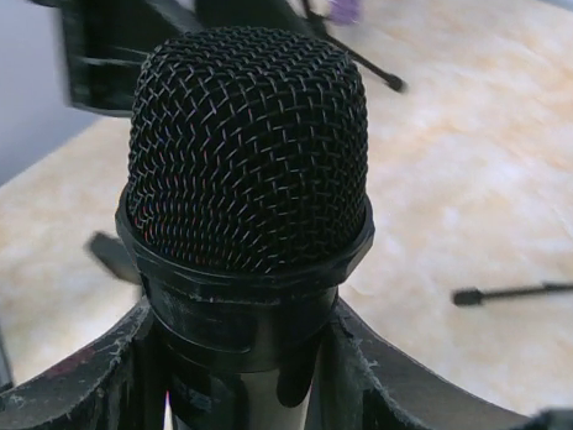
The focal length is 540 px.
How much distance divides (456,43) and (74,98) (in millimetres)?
510

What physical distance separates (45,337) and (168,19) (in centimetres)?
41.8

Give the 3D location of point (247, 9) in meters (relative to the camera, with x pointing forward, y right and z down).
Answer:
(0.296, -0.022, -0.113)

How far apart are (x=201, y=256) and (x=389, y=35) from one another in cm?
63.6

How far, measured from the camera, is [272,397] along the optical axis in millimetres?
117

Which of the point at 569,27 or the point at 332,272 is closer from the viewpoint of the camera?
the point at 332,272

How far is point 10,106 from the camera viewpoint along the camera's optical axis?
70.7 cm

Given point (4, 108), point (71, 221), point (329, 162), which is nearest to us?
point (329, 162)

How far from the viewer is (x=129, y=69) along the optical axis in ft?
0.749

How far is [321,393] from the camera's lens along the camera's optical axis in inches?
4.77

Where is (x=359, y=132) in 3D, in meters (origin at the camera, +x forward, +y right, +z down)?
(0.093, 0.013, -0.014)

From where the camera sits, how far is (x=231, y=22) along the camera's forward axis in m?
0.302

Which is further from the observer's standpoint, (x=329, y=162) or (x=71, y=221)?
(x=71, y=221)

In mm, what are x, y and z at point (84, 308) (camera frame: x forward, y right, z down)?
(531, -206, 95)

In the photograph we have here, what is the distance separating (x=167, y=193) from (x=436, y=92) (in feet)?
1.766

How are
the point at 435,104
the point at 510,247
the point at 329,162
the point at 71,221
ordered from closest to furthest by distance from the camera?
the point at 329,162 < the point at 510,247 < the point at 435,104 < the point at 71,221

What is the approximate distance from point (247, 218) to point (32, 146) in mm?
760

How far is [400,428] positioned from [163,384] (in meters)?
0.066

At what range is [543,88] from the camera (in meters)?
0.547

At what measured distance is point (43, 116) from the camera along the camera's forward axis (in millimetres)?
743

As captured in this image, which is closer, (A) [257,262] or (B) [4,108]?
(A) [257,262]

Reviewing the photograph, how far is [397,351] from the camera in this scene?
0.330ft

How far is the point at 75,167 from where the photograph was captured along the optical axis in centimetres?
68.1
